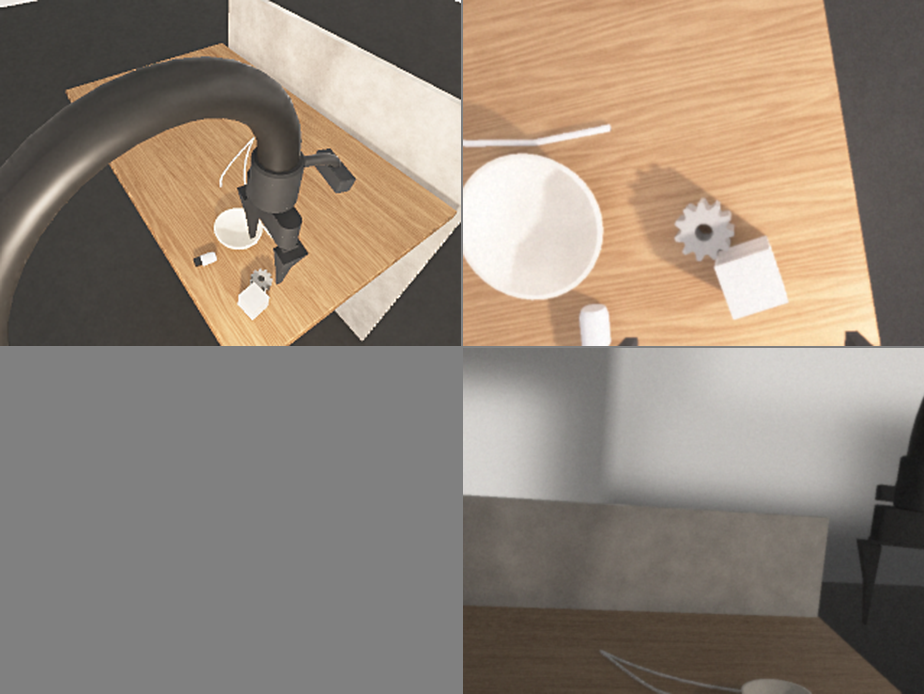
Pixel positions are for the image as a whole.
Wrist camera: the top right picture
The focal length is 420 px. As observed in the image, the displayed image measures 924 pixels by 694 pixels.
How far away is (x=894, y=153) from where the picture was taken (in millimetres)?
1188

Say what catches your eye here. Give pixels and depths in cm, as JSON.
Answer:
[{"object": "block", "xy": [749, 278], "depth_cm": 27.6}, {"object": "gear", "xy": [701, 238], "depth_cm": 30.1}, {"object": "plug", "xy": [595, 333], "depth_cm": 31.5}, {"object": "bowl", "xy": [529, 226], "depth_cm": 32.9}]

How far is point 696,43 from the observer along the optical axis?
30.7 centimetres

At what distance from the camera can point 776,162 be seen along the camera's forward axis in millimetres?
307

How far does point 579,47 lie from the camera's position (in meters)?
0.317

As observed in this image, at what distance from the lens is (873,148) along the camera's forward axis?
1.194 m

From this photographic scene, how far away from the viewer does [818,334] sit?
314mm

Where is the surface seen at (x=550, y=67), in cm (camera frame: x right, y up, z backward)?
(-10.3, 7.6, -32.1)

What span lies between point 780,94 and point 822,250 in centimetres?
12.1

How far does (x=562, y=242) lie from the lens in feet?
1.073

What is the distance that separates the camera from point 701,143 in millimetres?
313

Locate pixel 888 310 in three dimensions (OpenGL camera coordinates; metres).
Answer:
(0.614, -0.432, -1.225)
